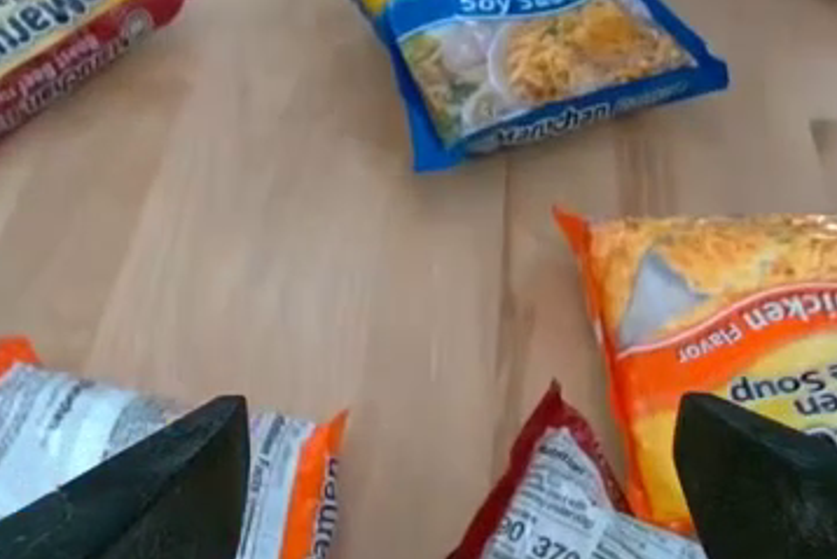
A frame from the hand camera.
[request] Is the blue soy sauce packet near (538, 43) in the direction the gripper goes when it moves right in the camera image?
[reply] Yes.
[request] If a laser dot intended for the orange-silver packet near (789, 312) fell on the blue soy sauce packet near (538, 43), would the dot be off to the right or left of where it should be?
[reply] Left.
